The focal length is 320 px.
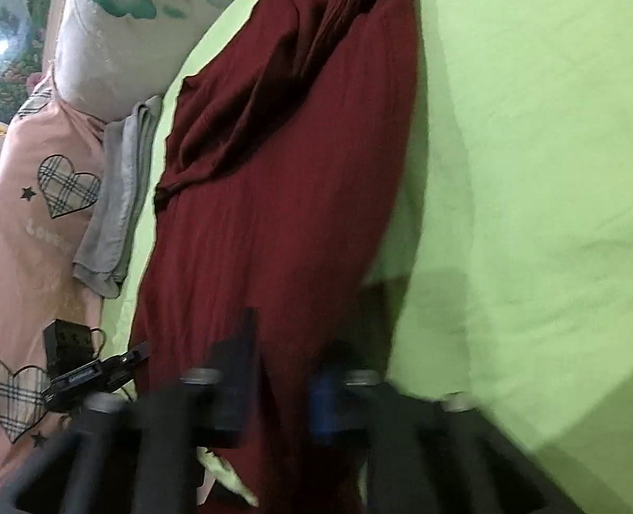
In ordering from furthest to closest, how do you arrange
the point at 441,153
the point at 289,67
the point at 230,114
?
the point at 230,114 > the point at 289,67 > the point at 441,153

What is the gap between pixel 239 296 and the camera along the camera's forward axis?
0.228m

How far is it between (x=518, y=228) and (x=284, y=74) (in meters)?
0.226

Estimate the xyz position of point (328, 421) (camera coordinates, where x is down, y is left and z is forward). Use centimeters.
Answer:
(3.8, -0.4, 6.8)

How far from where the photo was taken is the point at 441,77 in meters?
0.121

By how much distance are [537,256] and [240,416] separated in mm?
93

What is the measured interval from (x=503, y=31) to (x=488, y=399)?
0.142m

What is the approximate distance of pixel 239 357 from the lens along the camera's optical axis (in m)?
0.083

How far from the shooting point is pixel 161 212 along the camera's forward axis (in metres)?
0.420

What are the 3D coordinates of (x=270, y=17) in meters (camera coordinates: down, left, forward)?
(-0.260, 0.043, 0.276)

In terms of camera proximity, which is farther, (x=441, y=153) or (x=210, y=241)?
(x=210, y=241)

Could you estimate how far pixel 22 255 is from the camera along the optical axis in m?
0.517

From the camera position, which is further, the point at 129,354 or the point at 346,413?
the point at 129,354

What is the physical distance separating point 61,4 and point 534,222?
1.151 m

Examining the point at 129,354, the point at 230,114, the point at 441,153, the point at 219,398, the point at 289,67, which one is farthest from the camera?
the point at 129,354

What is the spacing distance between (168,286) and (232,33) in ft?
1.347

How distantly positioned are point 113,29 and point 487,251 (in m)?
0.762

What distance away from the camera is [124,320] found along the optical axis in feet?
1.619

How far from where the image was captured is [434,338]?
0.105 metres

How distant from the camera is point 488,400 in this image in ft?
0.271

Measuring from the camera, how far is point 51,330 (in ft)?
1.034

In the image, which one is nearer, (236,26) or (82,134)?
(236,26)

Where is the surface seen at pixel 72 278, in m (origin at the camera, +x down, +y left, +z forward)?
(0.067, 0.616, 0.646)
